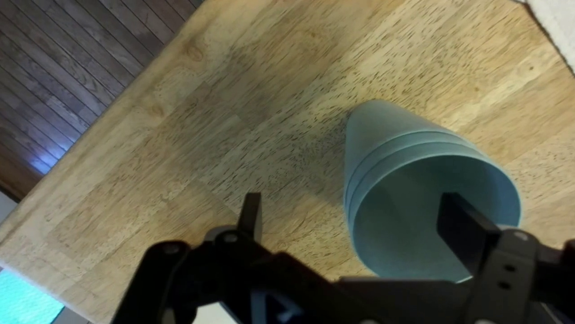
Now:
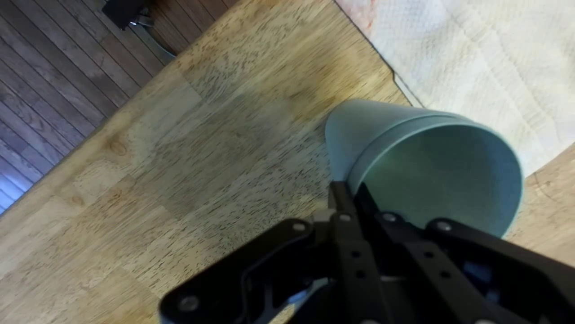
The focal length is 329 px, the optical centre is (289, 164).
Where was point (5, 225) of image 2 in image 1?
[93, 137]
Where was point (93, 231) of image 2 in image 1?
[172, 143]
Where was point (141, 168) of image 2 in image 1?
[216, 75]
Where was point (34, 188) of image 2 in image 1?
[117, 99]
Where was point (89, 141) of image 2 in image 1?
[166, 49]
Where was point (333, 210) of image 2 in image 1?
on the gripper
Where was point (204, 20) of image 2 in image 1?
out of view
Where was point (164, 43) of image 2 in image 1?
out of view
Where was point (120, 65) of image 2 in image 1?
[163, 21]
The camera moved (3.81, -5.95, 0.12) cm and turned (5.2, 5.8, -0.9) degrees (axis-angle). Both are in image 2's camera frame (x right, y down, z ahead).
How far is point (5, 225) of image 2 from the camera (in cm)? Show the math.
In image 1: (93, 137)
Lens distortion: small
With the camera's turn undone = (93, 137) rotated by (-5.2, -5.8, 0.9) degrees = (46, 163)
Disparity in y = 163 − 225 = -62 px
Pixels from centre = 163 − 164 = -1 px
Depth = (focal length × move down − pixels from centre × move ahead) ÷ disparity = (329 × (-5.95) − (-1) × 0.12) ÷ (-62) = (-1957.55 − (-0.12)) ÷ (-62) = -1957.43 ÷ (-62) = 31.6 cm
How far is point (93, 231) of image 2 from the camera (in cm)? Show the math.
In image 1: (172, 143)
Lens distortion: small
With the camera's turn undone = (172, 143) rotated by (-5.2, -5.8, 0.9) degrees = (133, 170)
Disparity in y = 170 − 231 = -61 px
Pixels from centre = 170 − 164 = 6 px
Depth = (focal length × move down − pixels from centre × move ahead) ÷ disparity = (329 × (-5.95) − 6 × 0.12) ÷ (-61) = (-1957.55 − 0.72) ÷ (-61) = -1958.27 ÷ (-61) = 32.1 cm
